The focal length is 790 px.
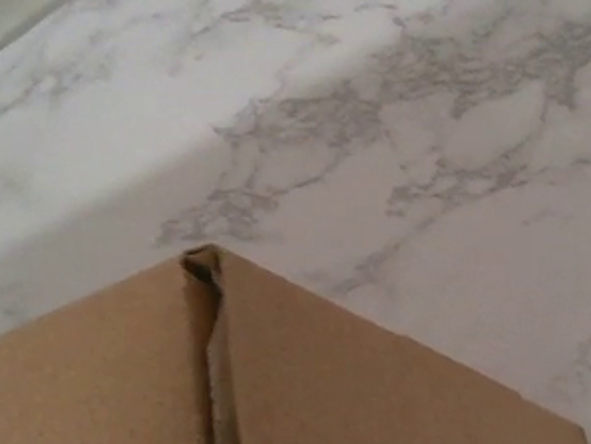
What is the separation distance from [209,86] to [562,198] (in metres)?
0.18

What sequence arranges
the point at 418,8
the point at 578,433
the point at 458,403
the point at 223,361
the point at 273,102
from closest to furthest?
the point at 223,361
the point at 458,403
the point at 578,433
the point at 418,8
the point at 273,102

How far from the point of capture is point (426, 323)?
0.26 metres

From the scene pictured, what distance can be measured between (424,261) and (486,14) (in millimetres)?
93

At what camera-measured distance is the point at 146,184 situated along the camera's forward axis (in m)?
0.37

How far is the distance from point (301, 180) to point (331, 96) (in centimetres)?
3.6

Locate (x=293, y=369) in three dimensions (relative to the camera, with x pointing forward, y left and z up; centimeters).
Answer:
(11.3, 0.0, -2.1)

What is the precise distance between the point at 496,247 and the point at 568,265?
0.03 metres

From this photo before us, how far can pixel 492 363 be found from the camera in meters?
0.24

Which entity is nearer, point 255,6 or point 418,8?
point 418,8

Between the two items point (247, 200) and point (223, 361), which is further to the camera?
point (247, 200)

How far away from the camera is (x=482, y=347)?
0.803 ft

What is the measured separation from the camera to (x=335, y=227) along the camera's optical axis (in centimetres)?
29.6

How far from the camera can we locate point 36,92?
44.9 cm

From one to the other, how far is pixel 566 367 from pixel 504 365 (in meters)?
0.02

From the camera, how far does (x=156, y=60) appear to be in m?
0.39

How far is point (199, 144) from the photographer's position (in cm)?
35.7

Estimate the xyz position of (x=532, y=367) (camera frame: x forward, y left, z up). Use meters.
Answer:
(0.233, -0.073, -0.045)

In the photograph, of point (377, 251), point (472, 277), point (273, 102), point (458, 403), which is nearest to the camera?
point (458, 403)

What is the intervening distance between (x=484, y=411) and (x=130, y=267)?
22.6 centimetres

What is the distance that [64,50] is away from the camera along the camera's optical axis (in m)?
0.45

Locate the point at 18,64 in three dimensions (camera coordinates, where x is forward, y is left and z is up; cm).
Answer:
(46.9, 15.3, 8.6)

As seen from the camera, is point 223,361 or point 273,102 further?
point 273,102
